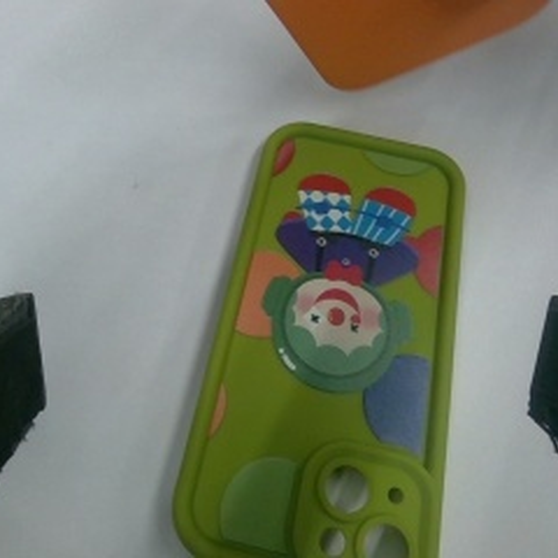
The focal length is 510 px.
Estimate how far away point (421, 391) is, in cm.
15.6
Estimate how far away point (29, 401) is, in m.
0.09
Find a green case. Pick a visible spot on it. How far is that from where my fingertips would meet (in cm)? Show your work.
Where the fingertips would meet: pixel (284, 312), depth ≈ 11.4 cm
Green case: pixel (312, 482), depth ≈ 14.5 cm
Forward = object depth − fingertip depth = 14.5 − 11.4 = 3.1 cm
Right of the fingertips ≈ 1.1 cm
Down from the fingertips ≈ 5.1 cm
Straight-line distance = √(forward² + right² + down²) = √(3.1² + 1.1² + 5.1²) = 6.1 cm
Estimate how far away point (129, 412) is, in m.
0.16
